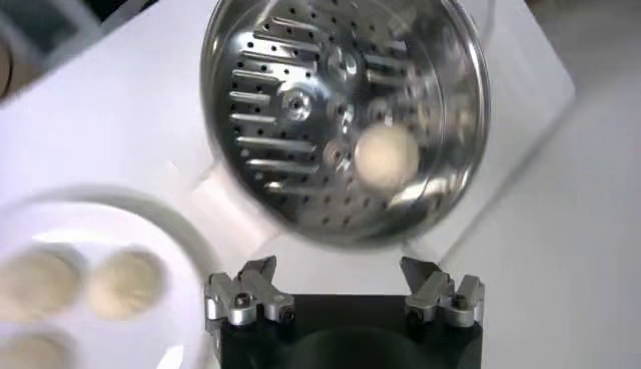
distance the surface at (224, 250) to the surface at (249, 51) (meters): 0.277
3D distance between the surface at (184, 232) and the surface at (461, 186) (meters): 0.367
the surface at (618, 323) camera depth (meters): 0.471
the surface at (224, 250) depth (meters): 0.478
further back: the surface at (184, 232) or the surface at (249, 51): surface at (184, 232)
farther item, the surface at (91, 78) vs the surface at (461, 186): surface at (91, 78)
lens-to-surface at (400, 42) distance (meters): 0.412
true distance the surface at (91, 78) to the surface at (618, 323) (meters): 0.815
